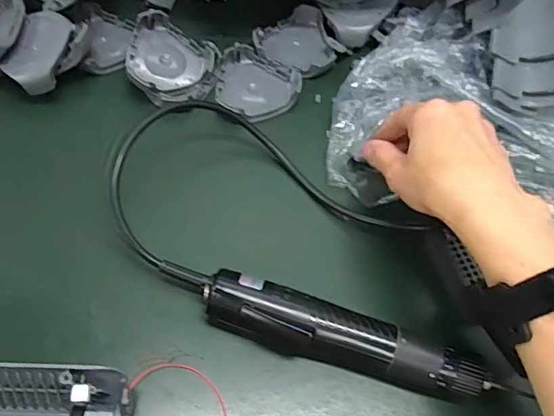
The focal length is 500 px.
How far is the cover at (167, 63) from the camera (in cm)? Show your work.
Edge pixels: (159, 10), (159, 106)
True span across the view ~ 9.0 cm
Span in the image = 106 - 10 = 96 px
Depth = focal length * true span / span in the image = 500 * 9.0 / 96 = 46.9 cm
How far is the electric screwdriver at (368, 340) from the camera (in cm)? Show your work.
Edge pixels: (159, 270), (532, 397)
True span across the view ~ 28.2 cm
Span in the image = sqrt((532 - 159)**2 + (397 - 270)**2) = 394 px
Depth = focal length * true span / span in the image = 500 * 28.2 / 394 = 35.8 cm
